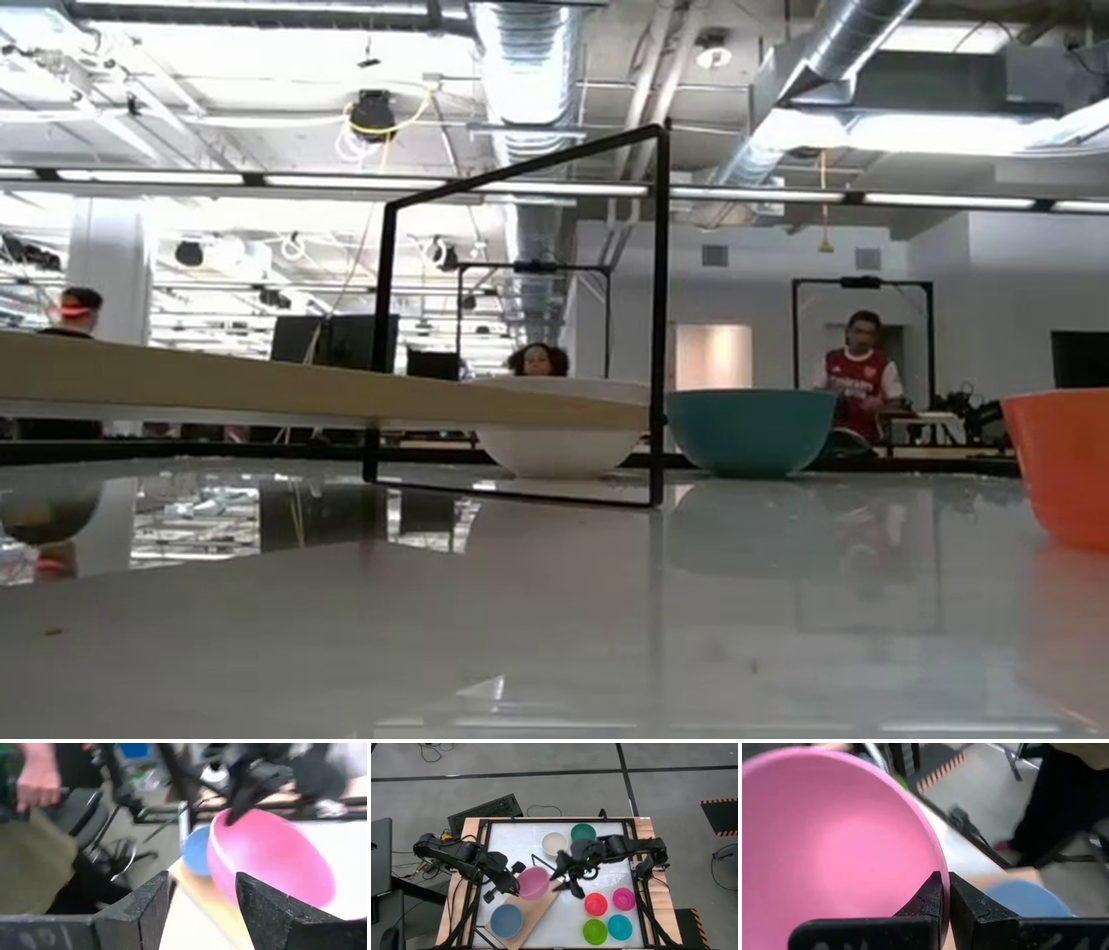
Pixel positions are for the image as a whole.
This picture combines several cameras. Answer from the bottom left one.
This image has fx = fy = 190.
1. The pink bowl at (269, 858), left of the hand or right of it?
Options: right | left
right
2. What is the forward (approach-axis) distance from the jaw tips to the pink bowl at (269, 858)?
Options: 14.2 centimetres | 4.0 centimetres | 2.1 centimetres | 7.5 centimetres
14.2 centimetres
